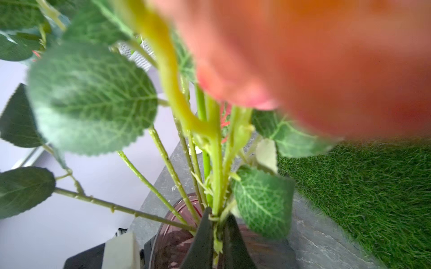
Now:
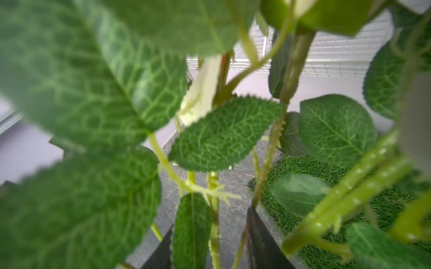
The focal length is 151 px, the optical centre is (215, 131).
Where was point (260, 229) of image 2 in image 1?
on the gripper
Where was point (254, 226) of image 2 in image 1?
on the gripper
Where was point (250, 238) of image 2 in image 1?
on the gripper
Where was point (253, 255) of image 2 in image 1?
on the gripper
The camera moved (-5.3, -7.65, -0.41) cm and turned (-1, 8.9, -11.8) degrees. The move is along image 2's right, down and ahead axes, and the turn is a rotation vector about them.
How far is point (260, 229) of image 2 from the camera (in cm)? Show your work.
Match in image 1: it moves with the camera, so can't triangulate
Estimated depth ≈ 7.4 cm
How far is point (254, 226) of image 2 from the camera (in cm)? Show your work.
Match in image 1: it moves with the camera, so can't triangulate
Estimated depth ≈ 7.7 cm
